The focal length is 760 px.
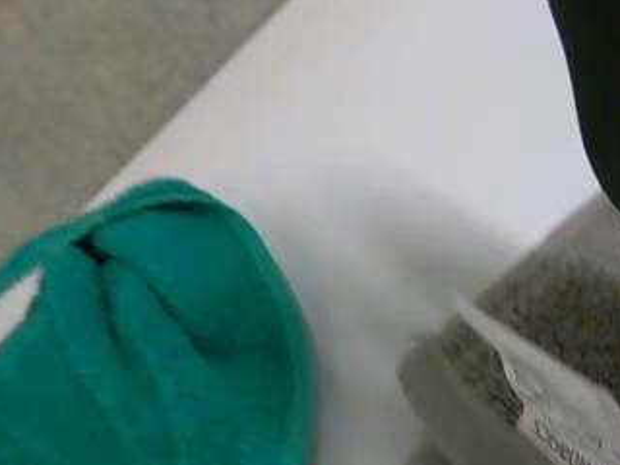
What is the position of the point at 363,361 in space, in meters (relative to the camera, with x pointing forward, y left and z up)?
(0.273, -0.018, -0.044)

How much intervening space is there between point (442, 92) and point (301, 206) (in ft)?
0.28

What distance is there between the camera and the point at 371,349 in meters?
0.27

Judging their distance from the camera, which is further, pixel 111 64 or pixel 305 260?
pixel 111 64

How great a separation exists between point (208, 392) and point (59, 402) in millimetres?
83

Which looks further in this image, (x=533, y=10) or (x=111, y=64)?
(x=111, y=64)

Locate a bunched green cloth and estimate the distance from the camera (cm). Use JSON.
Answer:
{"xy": [93, 425], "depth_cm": 29.6}

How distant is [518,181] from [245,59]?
1.137ft

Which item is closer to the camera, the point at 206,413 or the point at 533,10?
the point at 206,413

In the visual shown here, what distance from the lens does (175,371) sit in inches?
10.96

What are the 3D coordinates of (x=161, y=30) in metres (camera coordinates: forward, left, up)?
(0.586, 0.117, 0.161)

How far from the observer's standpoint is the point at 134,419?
0.28 m

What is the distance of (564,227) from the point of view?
9.72 inches

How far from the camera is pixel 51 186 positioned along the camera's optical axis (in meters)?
0.61

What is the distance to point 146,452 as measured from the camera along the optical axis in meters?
0.28

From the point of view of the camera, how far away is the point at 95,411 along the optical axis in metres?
0.30

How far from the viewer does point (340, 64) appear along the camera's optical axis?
1.473ft

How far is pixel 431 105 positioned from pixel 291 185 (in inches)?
3.26
